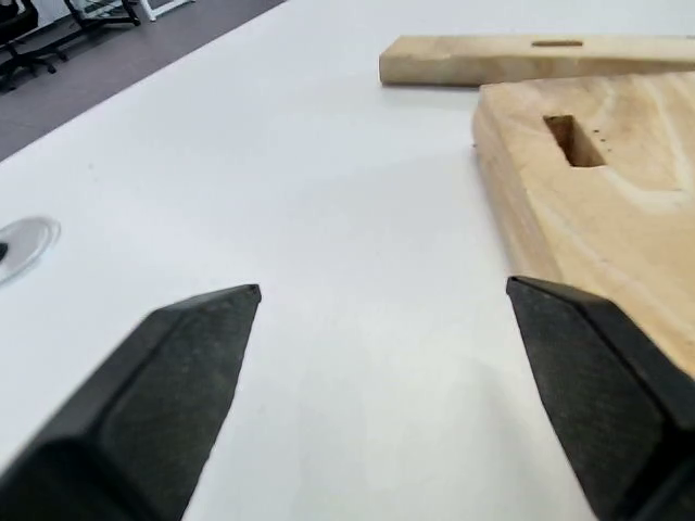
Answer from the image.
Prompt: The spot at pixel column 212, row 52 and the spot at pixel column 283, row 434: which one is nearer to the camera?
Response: the spot at pixel column 283, row 434

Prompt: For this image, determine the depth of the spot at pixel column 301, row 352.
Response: about 13.8 cm

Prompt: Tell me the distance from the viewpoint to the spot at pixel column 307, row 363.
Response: about 13.5 cm

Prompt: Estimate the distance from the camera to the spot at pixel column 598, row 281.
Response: about 10.5 cm

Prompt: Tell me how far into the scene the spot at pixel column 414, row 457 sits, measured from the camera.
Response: about 11.0 cm

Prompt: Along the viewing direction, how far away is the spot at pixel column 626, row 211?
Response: about 12.3 cm

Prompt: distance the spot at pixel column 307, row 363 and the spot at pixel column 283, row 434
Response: about 2.8 cm

